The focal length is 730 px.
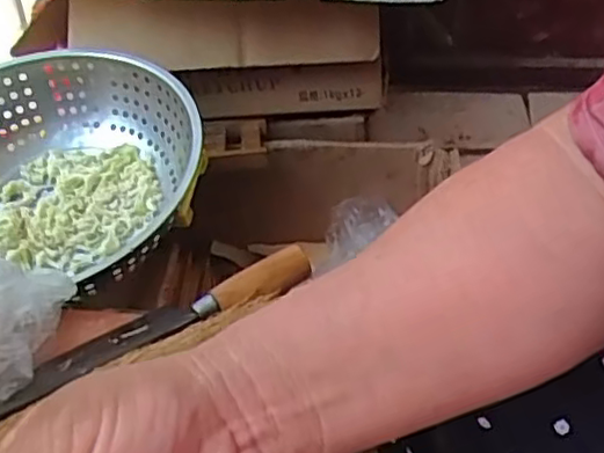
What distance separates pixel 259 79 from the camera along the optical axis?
89.1cm

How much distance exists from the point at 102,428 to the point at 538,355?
0.17 m

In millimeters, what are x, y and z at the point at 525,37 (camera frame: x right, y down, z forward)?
(434, -366, 1380)

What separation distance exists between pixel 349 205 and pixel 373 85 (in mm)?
158

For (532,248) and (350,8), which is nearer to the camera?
(532,248)

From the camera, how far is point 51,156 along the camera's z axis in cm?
83.6

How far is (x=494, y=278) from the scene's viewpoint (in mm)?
289

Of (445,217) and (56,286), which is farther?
(56,286)

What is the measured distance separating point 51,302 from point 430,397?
1.256 ft

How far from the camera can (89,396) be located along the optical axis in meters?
0.23

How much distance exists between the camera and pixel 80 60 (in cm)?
82.6

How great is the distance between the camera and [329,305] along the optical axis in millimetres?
282

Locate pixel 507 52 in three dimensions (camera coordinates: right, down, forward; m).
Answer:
(0.401, -0.339, 1.394)

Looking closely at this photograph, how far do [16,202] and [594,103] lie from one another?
68.0 centimetres

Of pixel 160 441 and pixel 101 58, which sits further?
pixel 101 58

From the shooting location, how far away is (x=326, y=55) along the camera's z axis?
86.5 cm

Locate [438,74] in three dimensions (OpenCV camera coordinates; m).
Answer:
(0.265, -0.294, 1.388)

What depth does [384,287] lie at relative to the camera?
11.15 inches

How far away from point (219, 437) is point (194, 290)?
0.77 meters

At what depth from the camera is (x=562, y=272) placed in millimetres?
295

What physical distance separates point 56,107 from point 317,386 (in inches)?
26.94

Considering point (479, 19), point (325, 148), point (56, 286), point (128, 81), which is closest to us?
point (56, 286)

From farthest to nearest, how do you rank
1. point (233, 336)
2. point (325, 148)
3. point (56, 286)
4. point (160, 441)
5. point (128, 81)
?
point (325, 148) → point (128, 81) → point (56, 286) → point (233, 336) → point (160, 441)
